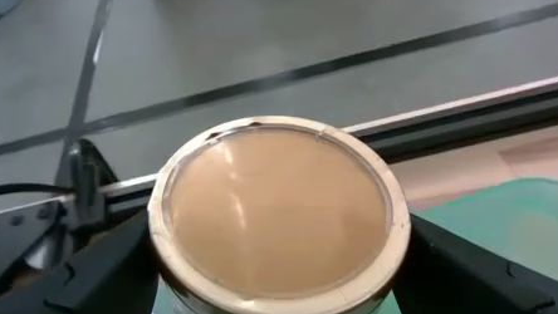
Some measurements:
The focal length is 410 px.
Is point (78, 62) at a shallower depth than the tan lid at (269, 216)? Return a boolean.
false
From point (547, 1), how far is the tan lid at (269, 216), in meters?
2.04 meters
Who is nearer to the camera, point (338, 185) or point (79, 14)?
point (338, 185)
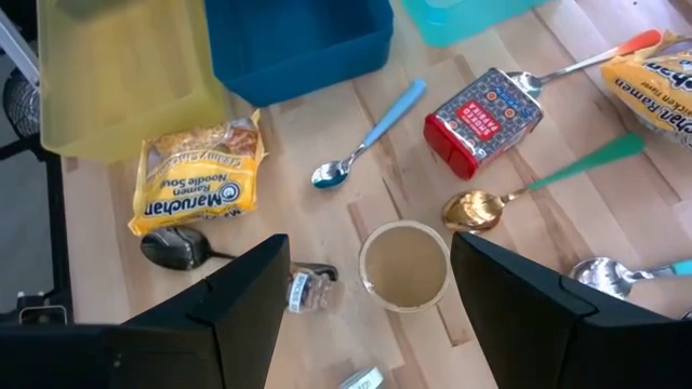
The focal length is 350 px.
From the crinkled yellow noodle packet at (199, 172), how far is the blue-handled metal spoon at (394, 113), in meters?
0.20 meters
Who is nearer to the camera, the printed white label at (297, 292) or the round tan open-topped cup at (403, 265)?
the round tan open-topped cup
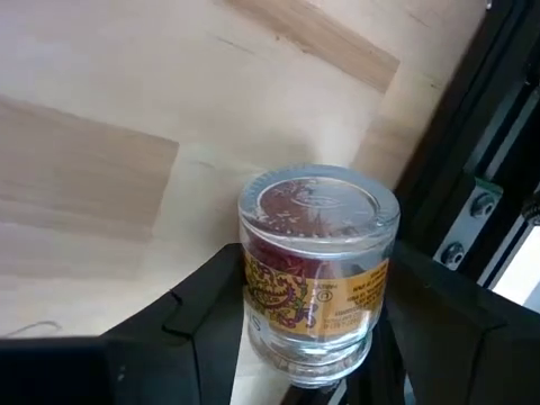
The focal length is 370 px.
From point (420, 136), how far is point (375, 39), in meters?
0.04 meters
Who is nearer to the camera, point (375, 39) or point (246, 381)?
point (375, 39)
